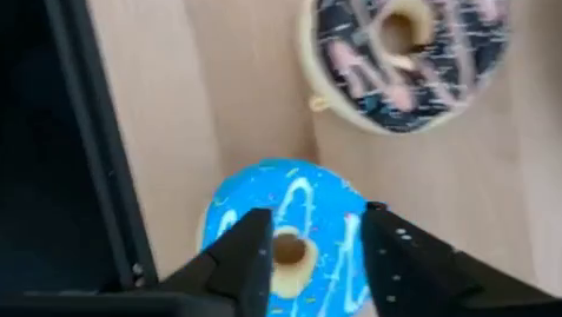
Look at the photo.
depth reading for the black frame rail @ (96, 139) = 18.0 centimetres
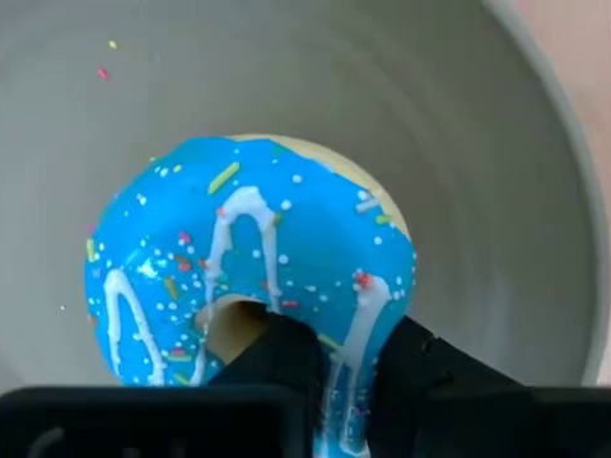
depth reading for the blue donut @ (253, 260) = 7.8 centimetres
